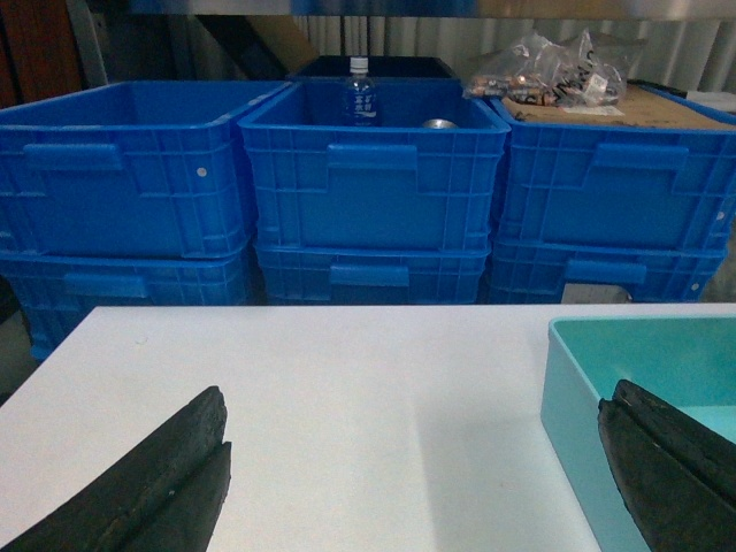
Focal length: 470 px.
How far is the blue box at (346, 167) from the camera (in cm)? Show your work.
Real span ≈ 28.8 cm
Endpoints: (253, 167), (496, 167)
Span in pixels = 496 - 253 = 243 px
Depth = focal length × real span / span in pixels = 470 × 28.8 / 243 = 55.7 cm
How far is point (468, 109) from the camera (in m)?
0.736
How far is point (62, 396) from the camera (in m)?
0.452
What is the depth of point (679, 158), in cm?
55.0
